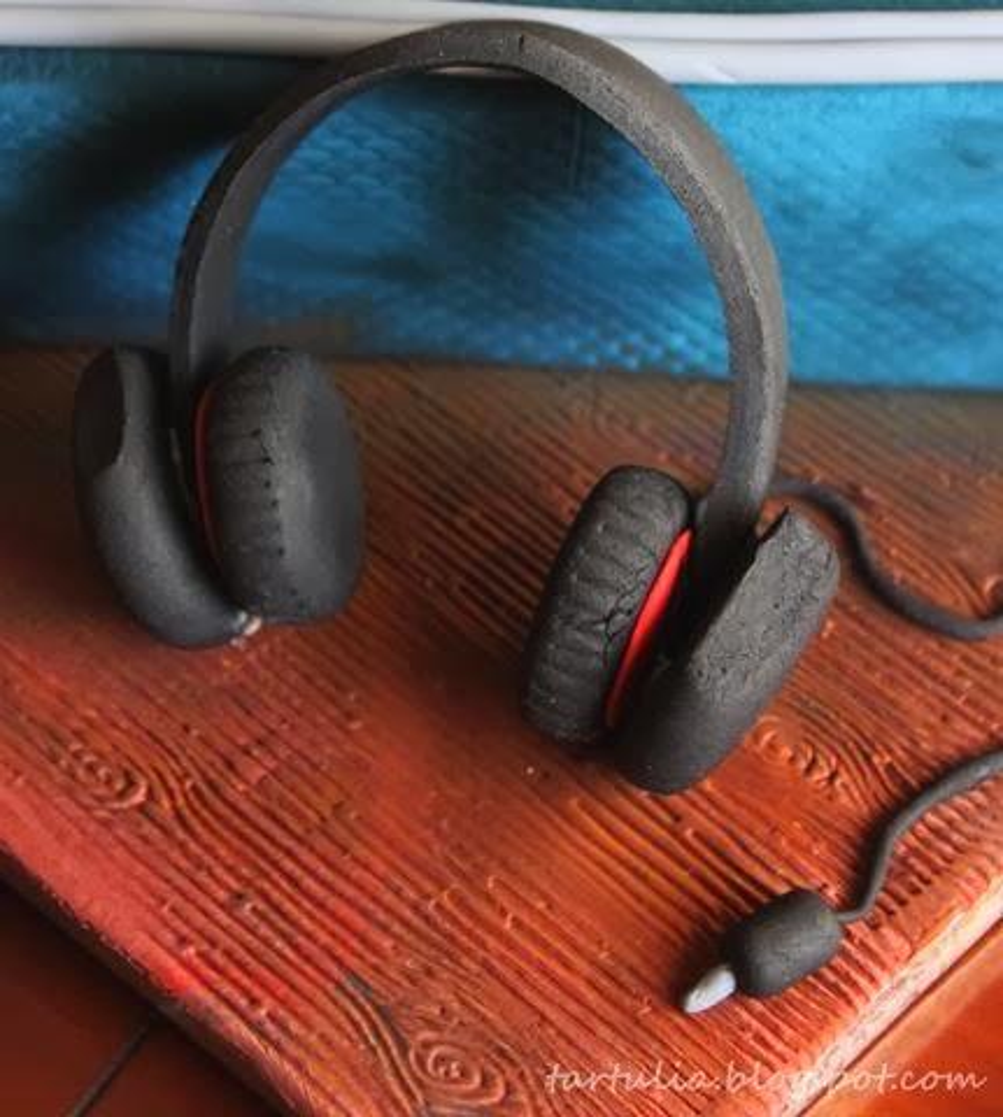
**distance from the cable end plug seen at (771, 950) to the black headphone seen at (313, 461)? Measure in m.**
0.089 metres

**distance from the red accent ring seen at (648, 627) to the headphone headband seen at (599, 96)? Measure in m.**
0.069 metres

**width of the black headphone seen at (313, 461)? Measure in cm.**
The black headphone seen at (313, 461): about 10.1 centimetres.

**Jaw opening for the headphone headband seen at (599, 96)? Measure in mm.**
Something like 73 millimetres.

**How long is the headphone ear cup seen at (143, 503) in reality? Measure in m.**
Looks like 0.041 metres.

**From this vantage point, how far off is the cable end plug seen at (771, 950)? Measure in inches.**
I'd say 14.3 inches.

